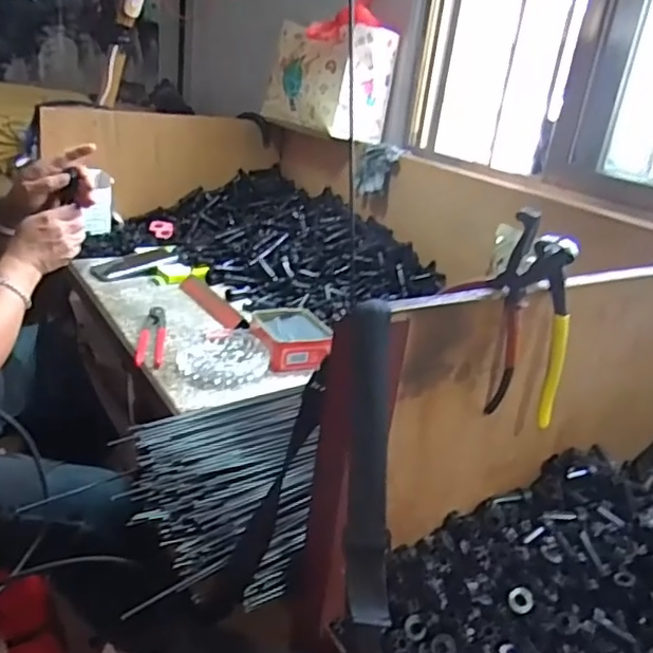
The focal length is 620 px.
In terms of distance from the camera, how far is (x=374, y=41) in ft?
4.453

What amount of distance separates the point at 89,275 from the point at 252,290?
0.332 m

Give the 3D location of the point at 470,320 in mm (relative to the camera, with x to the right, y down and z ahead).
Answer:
(111, -4, 473)

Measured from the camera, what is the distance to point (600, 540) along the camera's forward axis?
1.775ft

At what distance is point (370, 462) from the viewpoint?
0.400 meters

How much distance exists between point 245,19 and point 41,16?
2.408 ft

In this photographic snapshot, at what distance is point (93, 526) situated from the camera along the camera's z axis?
0.846 meters

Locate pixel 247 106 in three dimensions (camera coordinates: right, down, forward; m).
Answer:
(-0.314, -0.877, 2.458)

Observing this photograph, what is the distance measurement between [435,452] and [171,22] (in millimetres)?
2439

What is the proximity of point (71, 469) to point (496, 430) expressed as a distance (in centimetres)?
62.4

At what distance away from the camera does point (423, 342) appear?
1.462ft

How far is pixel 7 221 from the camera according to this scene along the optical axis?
930 millimetres

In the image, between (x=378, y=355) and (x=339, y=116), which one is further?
(x=339, y=116)

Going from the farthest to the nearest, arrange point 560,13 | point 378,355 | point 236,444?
1. point 560,13
2. point 236,444
3. point 378,355

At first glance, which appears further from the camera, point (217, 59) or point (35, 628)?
point (217, 59)

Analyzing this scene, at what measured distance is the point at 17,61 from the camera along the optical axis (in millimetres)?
2269

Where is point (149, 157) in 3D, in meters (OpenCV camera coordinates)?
(-0.448, -0.426, 1.560)

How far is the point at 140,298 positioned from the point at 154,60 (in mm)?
1703

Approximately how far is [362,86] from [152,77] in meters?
1.430

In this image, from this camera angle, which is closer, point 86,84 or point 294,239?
point 294,239

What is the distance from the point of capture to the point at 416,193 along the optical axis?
1.299 metres

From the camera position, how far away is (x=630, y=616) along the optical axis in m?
0.518

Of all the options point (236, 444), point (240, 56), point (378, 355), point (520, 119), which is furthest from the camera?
point (240, 56)
